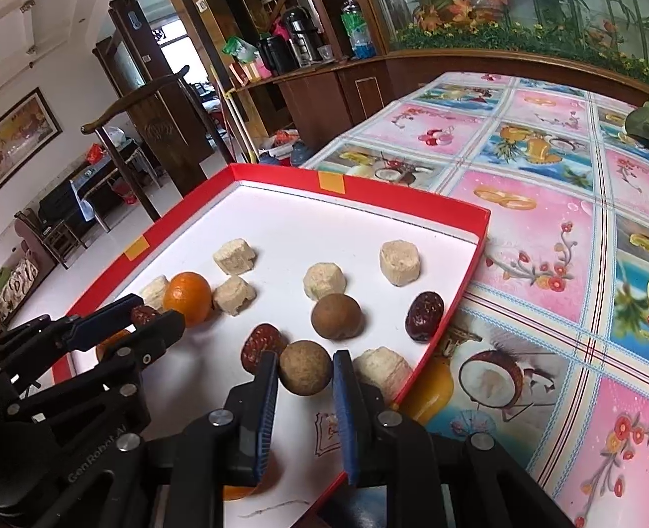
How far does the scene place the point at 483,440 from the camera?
6.3 cm

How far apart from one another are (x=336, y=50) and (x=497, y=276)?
1.485 metres

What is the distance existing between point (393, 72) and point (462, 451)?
56.90 inches

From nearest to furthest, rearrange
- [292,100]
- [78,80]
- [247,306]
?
1. [247,306]
2. [292,100]
3. [78,80]

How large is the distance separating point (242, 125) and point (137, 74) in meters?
2.513

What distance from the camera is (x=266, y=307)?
178mm

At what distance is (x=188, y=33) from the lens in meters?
1.541

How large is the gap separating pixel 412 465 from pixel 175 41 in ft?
17.177

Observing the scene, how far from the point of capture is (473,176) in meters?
0.233

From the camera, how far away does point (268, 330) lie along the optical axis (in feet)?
0.486

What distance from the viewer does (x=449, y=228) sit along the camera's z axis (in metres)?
0.179

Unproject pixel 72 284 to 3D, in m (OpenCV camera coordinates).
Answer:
(-2.358, 0.152, 2.164)

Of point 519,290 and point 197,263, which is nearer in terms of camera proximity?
point 519,290

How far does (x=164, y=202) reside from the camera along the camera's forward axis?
267.2 centimetres

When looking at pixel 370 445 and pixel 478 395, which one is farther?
pixel 478 395

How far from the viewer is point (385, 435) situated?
0.226 feet

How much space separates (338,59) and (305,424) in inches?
61.19

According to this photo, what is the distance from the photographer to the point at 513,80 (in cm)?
37.8

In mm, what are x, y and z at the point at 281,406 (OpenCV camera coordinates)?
(-19, 66, 132)

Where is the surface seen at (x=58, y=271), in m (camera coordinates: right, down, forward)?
(-3.099, 0.028, 2.594)

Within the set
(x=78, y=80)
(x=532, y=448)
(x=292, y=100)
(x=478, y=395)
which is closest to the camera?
(x=532, y=448)

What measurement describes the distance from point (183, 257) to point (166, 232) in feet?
0.134
